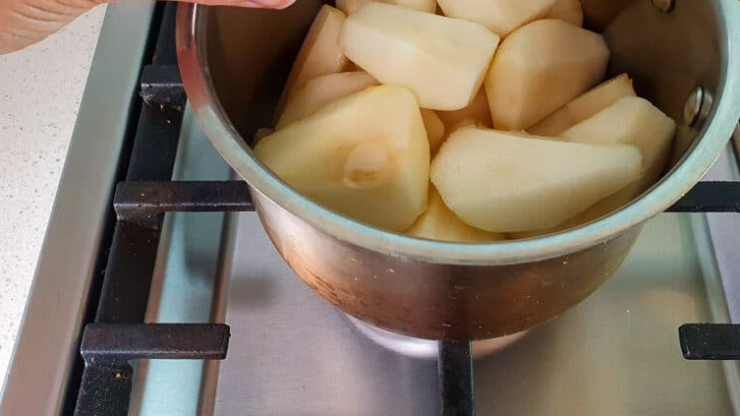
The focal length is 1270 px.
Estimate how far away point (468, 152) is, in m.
0.359
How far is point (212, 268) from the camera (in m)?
0.393
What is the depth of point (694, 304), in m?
0.387
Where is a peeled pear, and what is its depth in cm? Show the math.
Pixel: (526, 177)
Edge pixels: (431, 179), (639, 175)
Span in pixels = √((639 - 431)² + (179 - 175)²) = 208 px
Real span ≈ 5.8 cm
Depth = focal length × real span / span in pixels = 1270 × 5.8 / 208 = 35.4 cm
